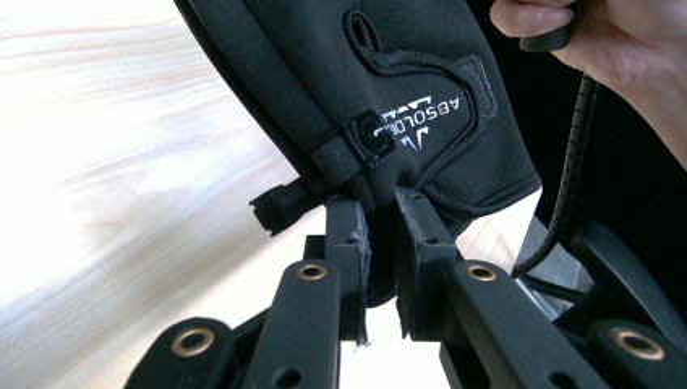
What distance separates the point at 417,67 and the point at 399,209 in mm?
58

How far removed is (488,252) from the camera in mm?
351

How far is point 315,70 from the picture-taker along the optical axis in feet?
0.306

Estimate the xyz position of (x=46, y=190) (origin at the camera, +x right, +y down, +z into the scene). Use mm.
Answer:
(-157, -2, 183)

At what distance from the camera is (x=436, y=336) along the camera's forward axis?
8.1 cm

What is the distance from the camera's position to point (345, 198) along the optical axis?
0.100 metres

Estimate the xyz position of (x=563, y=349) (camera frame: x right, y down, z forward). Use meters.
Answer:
(0.033, 0.023, 0.052)

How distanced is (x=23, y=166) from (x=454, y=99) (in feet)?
0.712

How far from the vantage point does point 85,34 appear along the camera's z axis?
0.237m

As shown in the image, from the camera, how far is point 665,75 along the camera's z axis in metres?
0.170

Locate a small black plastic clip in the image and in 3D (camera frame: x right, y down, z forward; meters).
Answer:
(368, 146), at (0.007, -0.013, 0.096)

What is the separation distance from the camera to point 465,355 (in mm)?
69

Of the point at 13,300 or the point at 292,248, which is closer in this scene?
the point at 13,300

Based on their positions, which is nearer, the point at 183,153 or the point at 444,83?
the point at 444,83

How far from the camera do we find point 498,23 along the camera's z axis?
185 mm

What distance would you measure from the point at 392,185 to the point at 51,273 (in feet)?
0.567

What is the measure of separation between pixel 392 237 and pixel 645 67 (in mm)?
166

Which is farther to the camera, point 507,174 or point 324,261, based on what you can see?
point 507,174
